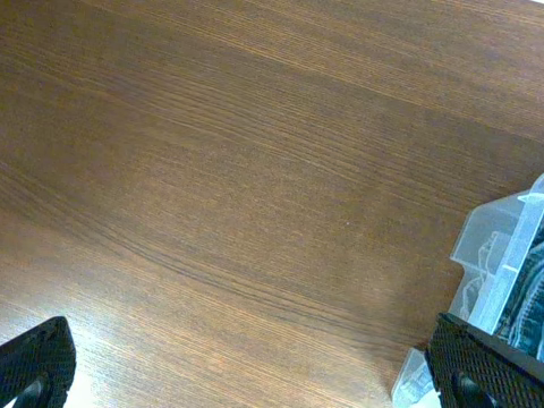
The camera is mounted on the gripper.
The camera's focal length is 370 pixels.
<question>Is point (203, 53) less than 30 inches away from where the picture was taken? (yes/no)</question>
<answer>Yes</answer>
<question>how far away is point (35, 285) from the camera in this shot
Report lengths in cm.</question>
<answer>43.0</answer>
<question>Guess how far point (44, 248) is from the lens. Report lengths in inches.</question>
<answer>17.0</answer>
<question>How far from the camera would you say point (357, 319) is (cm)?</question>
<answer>40.7</answer>
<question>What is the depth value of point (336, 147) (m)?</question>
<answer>0.422</answer>
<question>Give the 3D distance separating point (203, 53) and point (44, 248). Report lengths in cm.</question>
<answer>30.5</answer>
